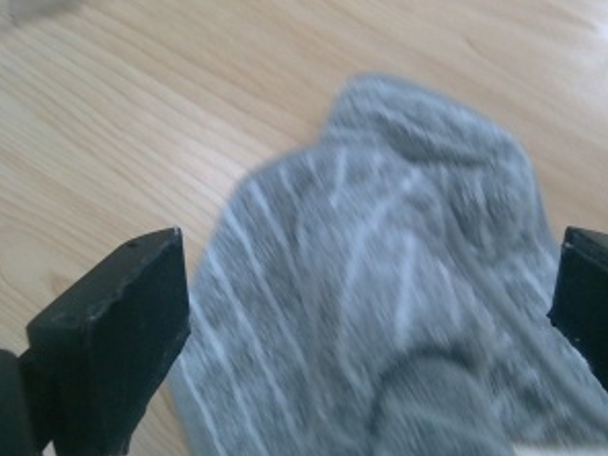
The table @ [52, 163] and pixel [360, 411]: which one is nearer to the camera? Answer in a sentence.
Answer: When the table @ [52, 163] and pixel [360, 411] are compared by distance to the camera, the closer is pixel [360, 411].
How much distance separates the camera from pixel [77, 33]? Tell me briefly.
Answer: The scene depth at pixel [77, 33] is 0.27 m.
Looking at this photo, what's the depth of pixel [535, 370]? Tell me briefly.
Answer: Pixel [535, 370] is at a depth of 0.16 m.
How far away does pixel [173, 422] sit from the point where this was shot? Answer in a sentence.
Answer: From where the picture was taken, pixel [173, 422] is about 0.17 m away.
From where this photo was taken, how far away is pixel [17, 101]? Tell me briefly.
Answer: The distance from the camera to pixel [17, 101] is 0.25 m.
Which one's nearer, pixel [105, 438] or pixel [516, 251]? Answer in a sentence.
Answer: Checking pixel [105, 438] against pixel [516, 251], the one with less depth is pixel [105, 438].
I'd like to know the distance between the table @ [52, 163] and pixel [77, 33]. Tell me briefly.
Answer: The distance from the table @ [52, 163] to pixel [77, 33] is 0.09 m.
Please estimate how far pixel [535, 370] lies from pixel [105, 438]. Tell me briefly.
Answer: The straight-line distance between pixel [535, 370] and pixel [105, 438] is 0.15 m.
